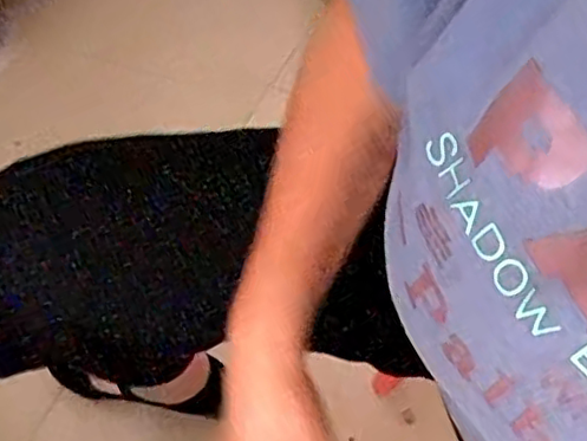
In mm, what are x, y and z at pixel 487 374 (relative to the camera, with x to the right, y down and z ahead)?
(71, 56, 263)

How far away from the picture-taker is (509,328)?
247mm

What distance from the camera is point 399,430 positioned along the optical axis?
0.900 meters

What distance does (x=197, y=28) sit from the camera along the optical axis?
4.060ft

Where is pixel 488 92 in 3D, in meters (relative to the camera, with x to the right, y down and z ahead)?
(0.067, -0.044, 0.246)

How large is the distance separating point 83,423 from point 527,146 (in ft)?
2.639

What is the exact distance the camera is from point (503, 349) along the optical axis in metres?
0.253

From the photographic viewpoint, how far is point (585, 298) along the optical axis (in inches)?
8.77

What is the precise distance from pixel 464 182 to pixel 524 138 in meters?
0.029

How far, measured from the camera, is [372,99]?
16.38 inches

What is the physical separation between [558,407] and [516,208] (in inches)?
2.73

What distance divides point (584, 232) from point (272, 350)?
0.206m

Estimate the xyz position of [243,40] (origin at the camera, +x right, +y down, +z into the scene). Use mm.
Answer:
(-88, -328, 1321)

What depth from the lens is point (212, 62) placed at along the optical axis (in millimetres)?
1309

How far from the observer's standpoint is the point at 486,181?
9.84 inches

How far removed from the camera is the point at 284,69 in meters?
1.411
